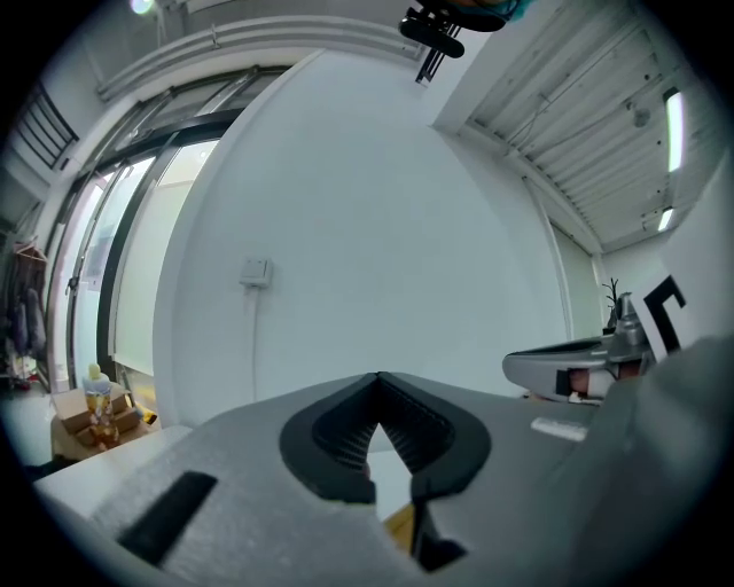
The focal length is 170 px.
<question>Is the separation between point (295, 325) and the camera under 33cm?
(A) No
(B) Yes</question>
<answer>(A) No</answer>
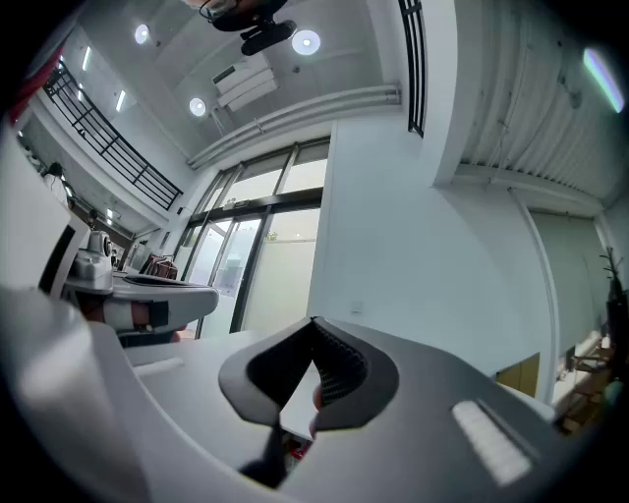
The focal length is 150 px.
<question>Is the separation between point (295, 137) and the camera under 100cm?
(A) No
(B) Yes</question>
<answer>(A) No</answer>
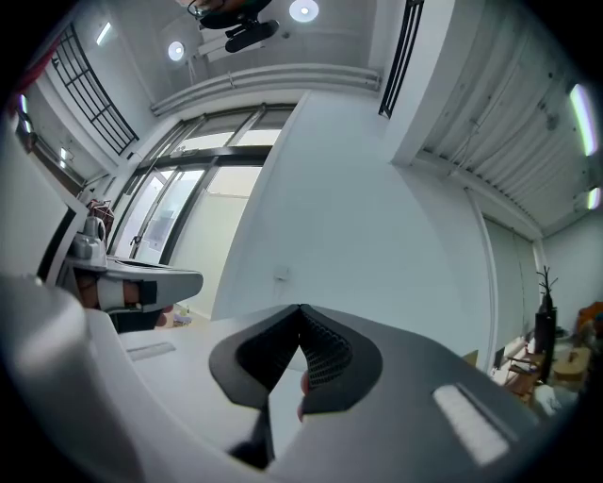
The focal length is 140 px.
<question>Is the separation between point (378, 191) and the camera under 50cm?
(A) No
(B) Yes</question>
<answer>(A) No</answer>
